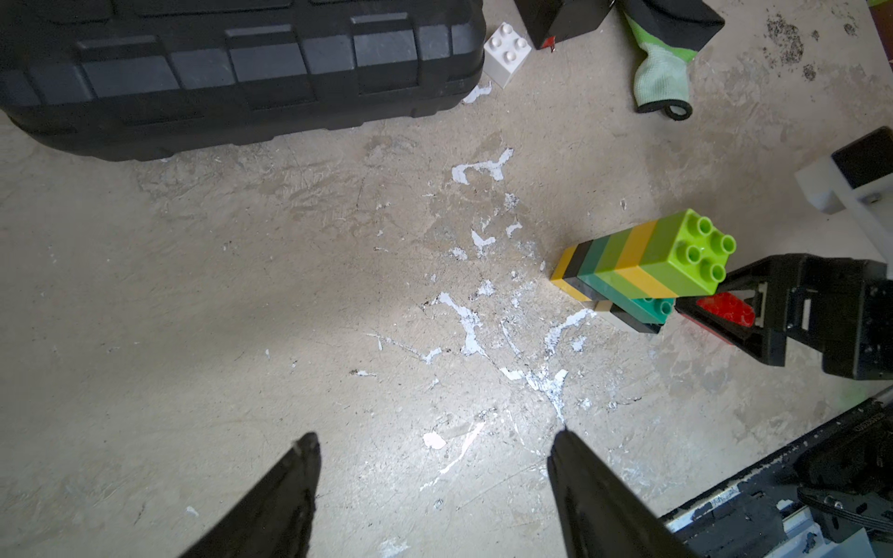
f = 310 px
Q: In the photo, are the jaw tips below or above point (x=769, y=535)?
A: Above.
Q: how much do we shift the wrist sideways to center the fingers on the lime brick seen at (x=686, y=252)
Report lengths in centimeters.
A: Right: 12.2 centimeters.
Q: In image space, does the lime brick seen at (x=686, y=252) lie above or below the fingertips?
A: Above.
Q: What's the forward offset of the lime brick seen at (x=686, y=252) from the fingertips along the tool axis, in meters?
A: 0.081 meters.
